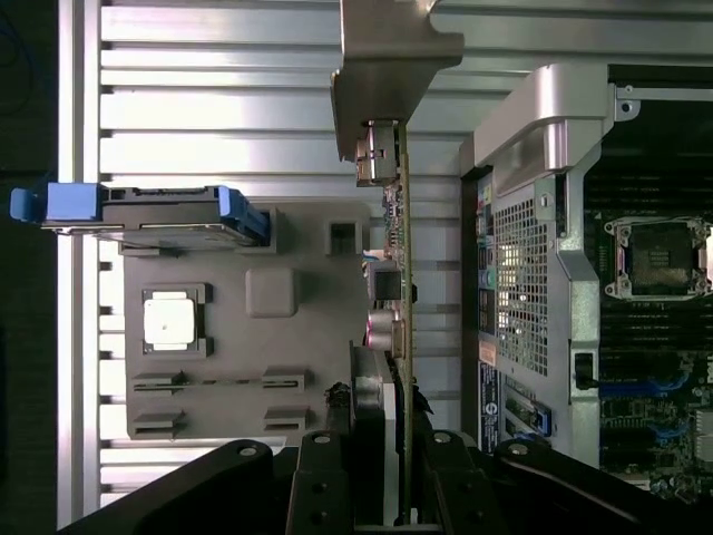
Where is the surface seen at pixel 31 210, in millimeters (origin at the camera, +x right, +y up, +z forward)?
(-177, 34, 237)

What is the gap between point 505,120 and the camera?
28.5cm

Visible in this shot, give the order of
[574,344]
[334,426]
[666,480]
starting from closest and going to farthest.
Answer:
[334,426] → [574,344] → [666,480]

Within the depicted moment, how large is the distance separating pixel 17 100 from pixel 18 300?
595mm

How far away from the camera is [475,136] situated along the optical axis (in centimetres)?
34.9

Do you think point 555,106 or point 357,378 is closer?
point 357,378

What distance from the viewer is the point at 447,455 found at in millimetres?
101

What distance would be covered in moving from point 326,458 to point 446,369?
1.057 ft

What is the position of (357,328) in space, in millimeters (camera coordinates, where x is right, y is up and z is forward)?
(1, -50, 394)

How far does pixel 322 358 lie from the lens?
1.288 feet

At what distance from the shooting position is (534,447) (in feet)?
0.34

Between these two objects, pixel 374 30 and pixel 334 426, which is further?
pixel 334 426

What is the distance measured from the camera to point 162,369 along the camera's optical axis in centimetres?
38.3

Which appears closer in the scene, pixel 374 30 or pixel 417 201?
pixel 374 30

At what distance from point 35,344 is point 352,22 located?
5.186ft

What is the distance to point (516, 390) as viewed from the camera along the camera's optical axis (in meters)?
0.34

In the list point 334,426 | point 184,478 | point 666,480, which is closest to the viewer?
point 184,478

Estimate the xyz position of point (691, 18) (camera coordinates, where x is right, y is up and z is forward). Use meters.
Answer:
(0.316, 0.239, 0.410)

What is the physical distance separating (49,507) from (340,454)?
1651 millimetres

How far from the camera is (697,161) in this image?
0.39 m

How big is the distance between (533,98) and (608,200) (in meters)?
0.19

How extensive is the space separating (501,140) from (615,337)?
21.8cm

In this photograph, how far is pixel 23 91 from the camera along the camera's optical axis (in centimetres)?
129.1
